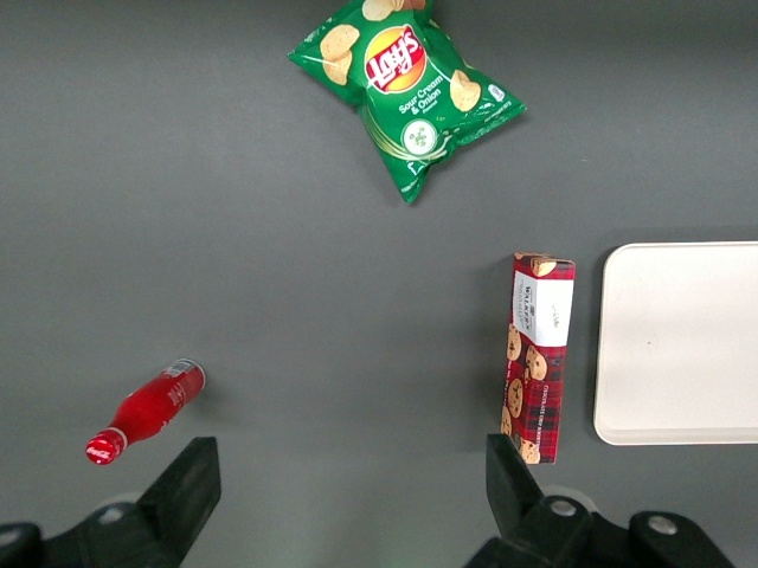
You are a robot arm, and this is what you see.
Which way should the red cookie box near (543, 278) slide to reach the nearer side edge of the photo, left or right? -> right
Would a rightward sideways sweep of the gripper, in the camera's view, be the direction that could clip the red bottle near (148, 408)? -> no
